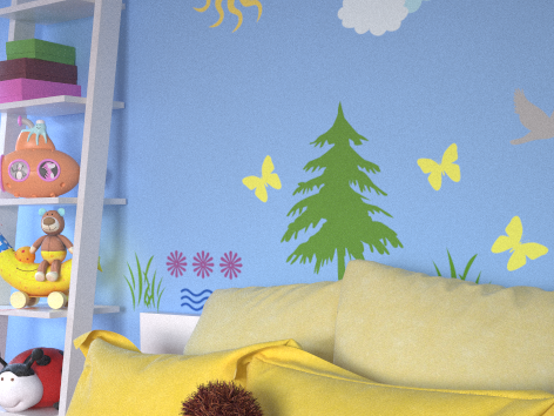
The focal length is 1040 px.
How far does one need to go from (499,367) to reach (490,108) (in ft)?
2.10

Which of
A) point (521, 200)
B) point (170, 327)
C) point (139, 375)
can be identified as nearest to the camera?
point (139, 375)

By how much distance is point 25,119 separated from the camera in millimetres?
2939

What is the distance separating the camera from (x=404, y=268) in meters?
2.45

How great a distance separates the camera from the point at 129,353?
7.30 feet

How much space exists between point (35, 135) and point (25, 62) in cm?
20

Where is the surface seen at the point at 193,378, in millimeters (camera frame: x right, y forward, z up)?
(-163, 2009, -332)

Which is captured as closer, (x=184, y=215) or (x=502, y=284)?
(x=502, y=284)

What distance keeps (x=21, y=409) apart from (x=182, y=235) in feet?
2.13

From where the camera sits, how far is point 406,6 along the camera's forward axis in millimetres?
2463

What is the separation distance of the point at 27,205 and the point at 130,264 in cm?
34

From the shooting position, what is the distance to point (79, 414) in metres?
2.14

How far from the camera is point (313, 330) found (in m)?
2.24

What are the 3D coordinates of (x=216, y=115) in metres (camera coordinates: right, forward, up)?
(-0.16, 2.79, 0.24)

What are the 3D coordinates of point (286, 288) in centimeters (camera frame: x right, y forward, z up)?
(2, 238, -18)

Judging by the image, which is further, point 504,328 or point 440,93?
point 440,93

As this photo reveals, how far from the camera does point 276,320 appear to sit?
2288 mm

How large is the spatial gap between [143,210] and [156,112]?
27cm

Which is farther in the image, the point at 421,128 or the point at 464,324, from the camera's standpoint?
the point at 421,128

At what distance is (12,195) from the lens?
307 centimetres

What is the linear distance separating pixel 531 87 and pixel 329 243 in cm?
60

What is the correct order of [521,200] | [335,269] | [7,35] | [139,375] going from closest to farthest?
[139,375] → [521,200] → [335,269] → [7,35]

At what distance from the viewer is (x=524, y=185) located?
2.28m
